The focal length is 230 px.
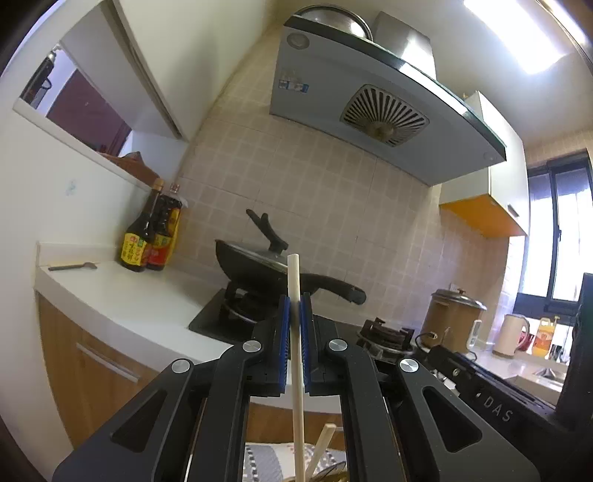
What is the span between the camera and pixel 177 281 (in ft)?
2.048

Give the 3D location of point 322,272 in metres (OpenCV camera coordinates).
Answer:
(0.105, 0.109, 0.923)

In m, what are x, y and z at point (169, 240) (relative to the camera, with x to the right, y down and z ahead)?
(-0.419, -0.016, 0.671)

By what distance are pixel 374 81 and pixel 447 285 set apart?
1072mm

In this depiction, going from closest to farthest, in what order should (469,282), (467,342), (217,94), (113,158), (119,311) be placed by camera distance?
(119,311) < (113,158) < (467,342) < (217,94) < (469,282)

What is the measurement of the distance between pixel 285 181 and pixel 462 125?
0.723 meters

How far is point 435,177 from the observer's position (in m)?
0.945

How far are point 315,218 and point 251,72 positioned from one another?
81.1cm

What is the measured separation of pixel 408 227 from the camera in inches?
39.54

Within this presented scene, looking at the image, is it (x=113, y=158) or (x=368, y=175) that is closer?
(x=113, y=158)

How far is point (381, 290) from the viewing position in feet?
3.187

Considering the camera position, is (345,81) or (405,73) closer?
(405,73)

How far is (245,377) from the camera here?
6.7cm

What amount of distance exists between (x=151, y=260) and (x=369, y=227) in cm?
86.3

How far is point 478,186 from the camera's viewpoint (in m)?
0.771

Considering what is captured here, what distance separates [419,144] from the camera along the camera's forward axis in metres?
0.791

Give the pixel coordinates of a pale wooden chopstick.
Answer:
(297, 356)

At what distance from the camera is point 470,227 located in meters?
1.095
